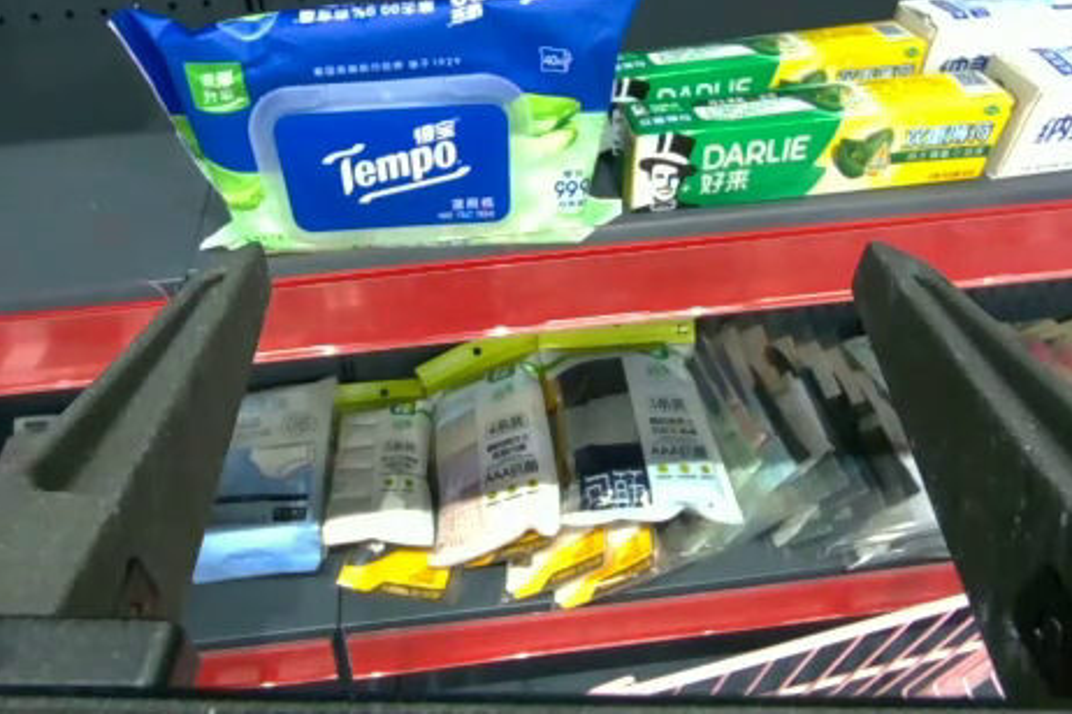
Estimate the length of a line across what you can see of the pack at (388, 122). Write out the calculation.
Real size ≈ 18.9 cm
Opposite edges: (178, 134), (607, 111)
Size in the image = sqrt((607 - 178)^2 + (134 - 111)^2) = 430 px
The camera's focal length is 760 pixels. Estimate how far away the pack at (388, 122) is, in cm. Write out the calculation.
Distance = focal length * real size / size in the image = 760 * 18.9 / 430 = 33.4 cm
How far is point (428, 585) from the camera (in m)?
0.717
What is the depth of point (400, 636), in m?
0.705
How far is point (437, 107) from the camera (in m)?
0.326
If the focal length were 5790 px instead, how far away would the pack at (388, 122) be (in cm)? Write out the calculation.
Distance = focal length * real size / size in the image = 5790 * 18.9 / 430 = 254.5 cm
